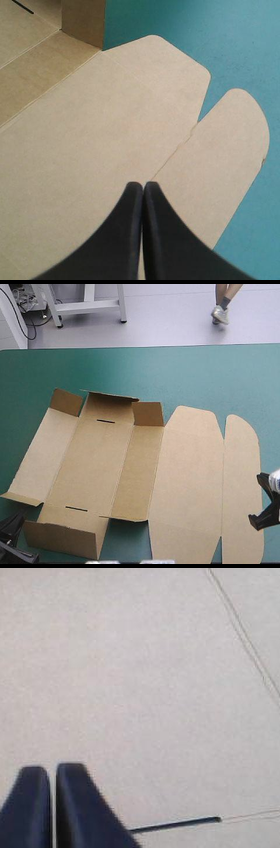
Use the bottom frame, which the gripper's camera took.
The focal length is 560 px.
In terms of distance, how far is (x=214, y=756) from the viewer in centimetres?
32.8

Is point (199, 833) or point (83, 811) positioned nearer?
point (83, 811)

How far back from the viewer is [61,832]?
100mm

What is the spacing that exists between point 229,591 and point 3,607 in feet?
0.537

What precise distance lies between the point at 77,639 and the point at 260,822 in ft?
0.534

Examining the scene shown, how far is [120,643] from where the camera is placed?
381 mm

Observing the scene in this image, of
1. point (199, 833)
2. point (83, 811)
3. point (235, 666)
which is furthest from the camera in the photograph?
point (235, 666)

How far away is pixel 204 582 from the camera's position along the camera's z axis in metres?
0.426

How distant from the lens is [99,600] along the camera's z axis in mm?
408

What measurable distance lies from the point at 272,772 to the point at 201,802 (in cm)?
4.4

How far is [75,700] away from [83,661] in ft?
0.114

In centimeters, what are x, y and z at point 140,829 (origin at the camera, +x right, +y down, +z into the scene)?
(-0.1, 6.1, 29.6)

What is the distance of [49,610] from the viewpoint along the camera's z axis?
15.69 inches

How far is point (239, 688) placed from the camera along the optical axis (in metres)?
0.361

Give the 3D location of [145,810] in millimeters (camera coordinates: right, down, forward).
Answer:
(2, 53, 303)

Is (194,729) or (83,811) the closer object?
(83,811)

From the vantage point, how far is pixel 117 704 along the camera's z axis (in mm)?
346

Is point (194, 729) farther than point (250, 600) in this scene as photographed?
No

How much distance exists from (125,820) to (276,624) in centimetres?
18.1

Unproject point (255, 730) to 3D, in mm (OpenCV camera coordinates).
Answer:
(64, 12, 340)

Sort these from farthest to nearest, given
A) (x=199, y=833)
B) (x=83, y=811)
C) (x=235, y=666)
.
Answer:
(x=235, y=666), (x=199, y=833), (x=83, y=811)

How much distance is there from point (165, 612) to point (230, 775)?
13.5cm

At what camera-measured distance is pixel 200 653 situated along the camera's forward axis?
378mm
